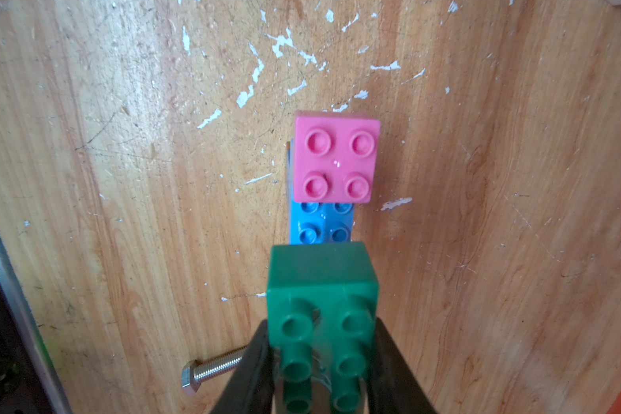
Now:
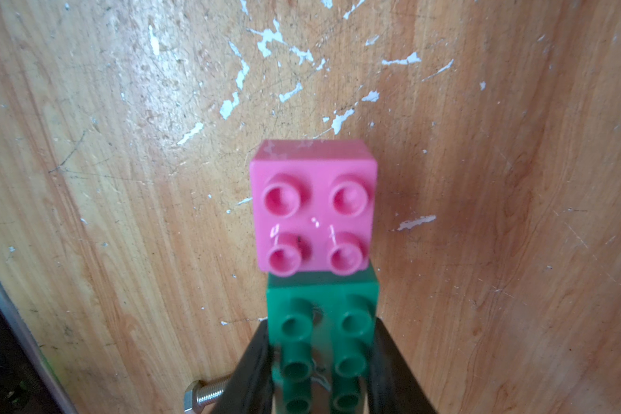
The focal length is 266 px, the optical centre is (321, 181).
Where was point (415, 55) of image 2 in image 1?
[396, 63]
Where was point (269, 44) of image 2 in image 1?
[281, 48]
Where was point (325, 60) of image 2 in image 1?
[326, 63]
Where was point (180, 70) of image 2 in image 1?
[205, 64]
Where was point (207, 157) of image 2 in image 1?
[222, 140]
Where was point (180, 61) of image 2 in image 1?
[206, 57]
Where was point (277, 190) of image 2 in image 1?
[316, 135]
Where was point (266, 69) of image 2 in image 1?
[278, 67]
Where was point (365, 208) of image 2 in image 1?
[372, 151]
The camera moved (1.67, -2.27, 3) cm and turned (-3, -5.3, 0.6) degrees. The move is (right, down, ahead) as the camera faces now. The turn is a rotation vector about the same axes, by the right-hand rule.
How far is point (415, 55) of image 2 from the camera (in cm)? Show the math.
In image 1: (396, 63)
Lens distortion: small, but non-square pixels can throw off triangulation
Depth by eye ~ 14.8 cm
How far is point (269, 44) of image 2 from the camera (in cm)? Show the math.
In image 1: (281, 48)
Lens distortion: small, but non-square pixels can throw off triangulation
Depth by eye ~ 14.1 cm
